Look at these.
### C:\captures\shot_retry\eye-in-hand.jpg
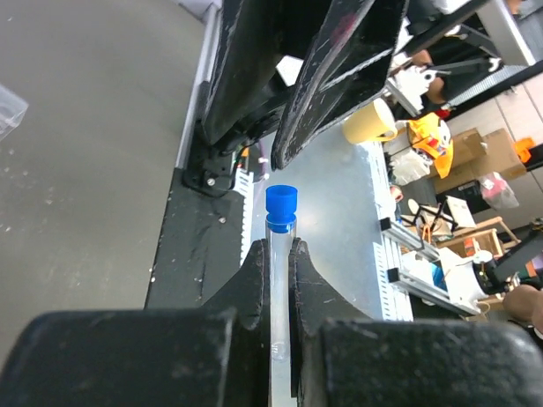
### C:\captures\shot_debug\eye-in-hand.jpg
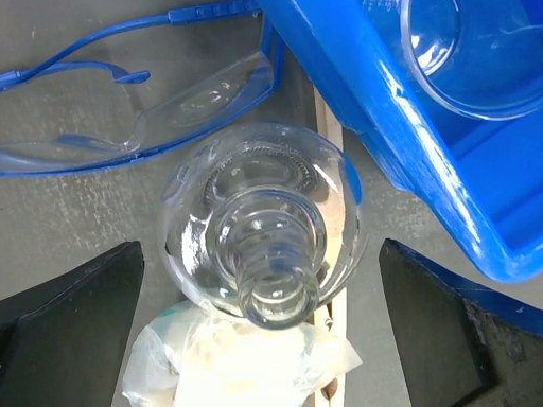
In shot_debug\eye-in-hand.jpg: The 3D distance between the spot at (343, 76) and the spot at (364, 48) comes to 0.8 cm.
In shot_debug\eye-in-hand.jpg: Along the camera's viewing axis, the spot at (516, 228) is 12.7 cm out.
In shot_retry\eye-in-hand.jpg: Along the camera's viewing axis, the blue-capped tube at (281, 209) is 13.1 cm out.
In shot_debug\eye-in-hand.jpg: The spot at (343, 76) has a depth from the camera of 10.1 cm.
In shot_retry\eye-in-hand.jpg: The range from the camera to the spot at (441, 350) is 3.1 cm.
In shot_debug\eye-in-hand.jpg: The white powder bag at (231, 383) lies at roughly 17.7 cm from the camera.
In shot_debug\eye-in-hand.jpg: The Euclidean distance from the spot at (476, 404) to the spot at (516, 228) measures 6.3 cm.
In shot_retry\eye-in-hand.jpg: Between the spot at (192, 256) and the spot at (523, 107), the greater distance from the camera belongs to the spot at (523, 107).
